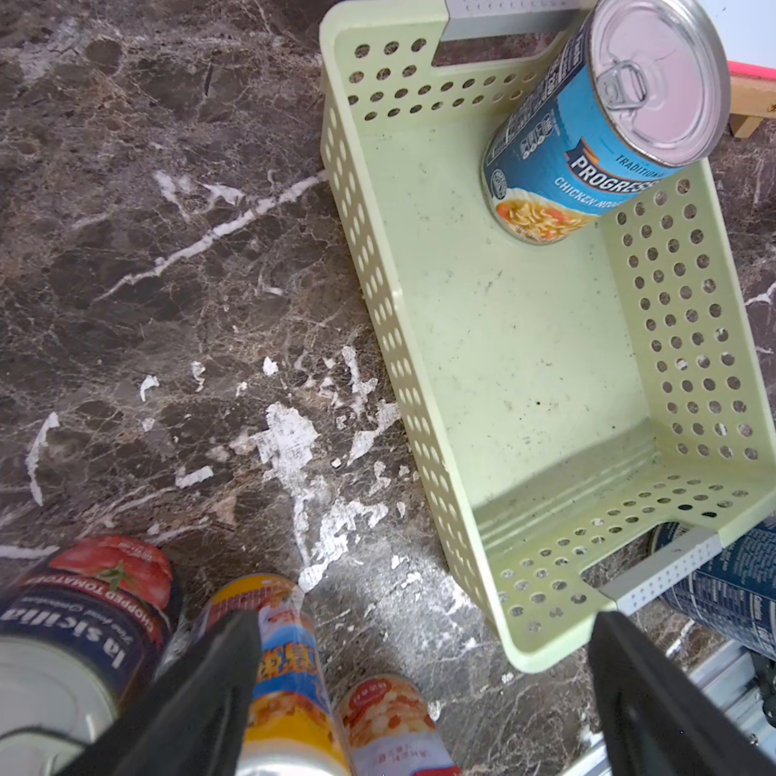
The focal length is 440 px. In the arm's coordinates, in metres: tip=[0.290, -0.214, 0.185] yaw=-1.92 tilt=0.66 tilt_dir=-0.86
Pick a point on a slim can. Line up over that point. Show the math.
Slim can: pixel (293, 742)
Where the gripper would land: (321, 507)
Gap right in the image ≈ -0.025 m
Gap up in the image ≈ -0.041 m
Image right, in the arm's axes = (cos(yaw), sin(yaw)) = (cos(-1.92), sin(-1.92)) = (-0.342, -0.940)
Image up, in the arm's axes = (-sin(yaw), cos(yaw)) = (0.940, -0.342)
Move = gap right × image right + gap up × image up = -0.025 × (-0.342, -0.940) + (-0.041) × (0.940, -0.342) = (-0.030, 0.038) m
Goal = tip + move = (0.290, -0.214) + (-0.030, 0.038) = (0.260, -0.176) m
Length of the move = √((-0.030)² + 0.038²) = 0.048 m
Already lined up (within 0.02 m)? 0.048 ≥ 0.02, so no
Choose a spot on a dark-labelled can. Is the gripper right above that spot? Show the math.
Dark-labelled can: pixel (21, 680)
Where the gripper would land: (321, 507)
Gap right in the image ≈ -0.098 m
Gap up in the image ≈ -0.024 m
Image right, in the arm's axes = (cos(yaw), sin(yaw)) = (cos(-1.92), sin(-1.92)) = (-0.342, -0.940)
Image up, in the arm's axes = (-sin(yaw), cos(yaw)) = (0.940, -0.342)
Move = gap right × image right + gap up × image up = -0.098 × (-0.342, -0.940) + (-0.024) × (0.940, -0.342) = (0.011, 0.100) m
Goal = tip + move = (0.290, -0.214) + (0.011, 0.100) = (0.301, -0.114) m
Length of the move = √(0.011² + 0.100²) = 0.101 m
Lined up (within 0.02 m)? 0.101 ≥ 0.02, so no
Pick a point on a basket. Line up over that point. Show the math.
Basket: pixel (573, 367)
Where the gripper would land: (321, 507)
Gap right in the image ≈ 0.176 m
Gap up in the image ≈ 0.083 m
Image right, in the arm's axes = (cos(yaw), sin(yaw)) = (cos(-1.92), sin(-1.92)) = (-0.342, -0.940)
Image up, in the arm's axes = (-sin(yaw), cos(yaw)) = (0.940, -0.342)
Move = gap right × image right + gap up × image up = 0.176 × (-0.342, -0.940) + 0.083 × (0.940, -0.342) = (0.018, -0.194) m
Goal = tip + move = (0.290, -0.214) + (0.018, -0.194) = (0.308, -0.408) m
Length of the move = √(0.018² + (-0.194)²) = 0.195 m
Already lined up (within 0.02 m)? 0.195 ≥ 0.02, so no
